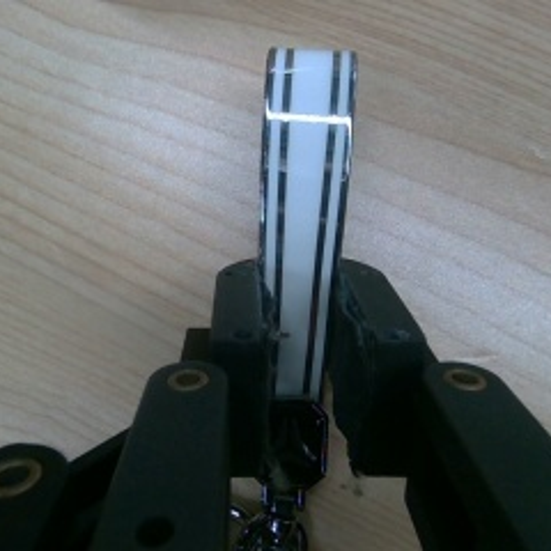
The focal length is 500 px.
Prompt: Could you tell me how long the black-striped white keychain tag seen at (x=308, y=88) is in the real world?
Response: 6.0 cm, roughly.

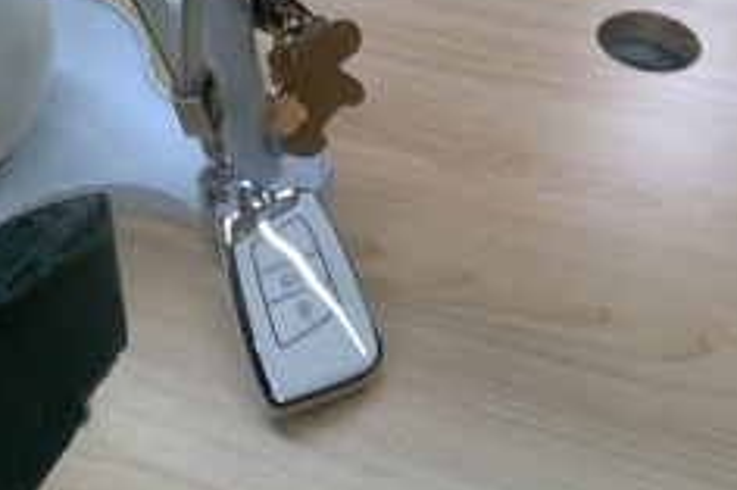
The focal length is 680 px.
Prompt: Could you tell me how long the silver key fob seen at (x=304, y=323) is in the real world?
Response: 6.5 cm, roughly.

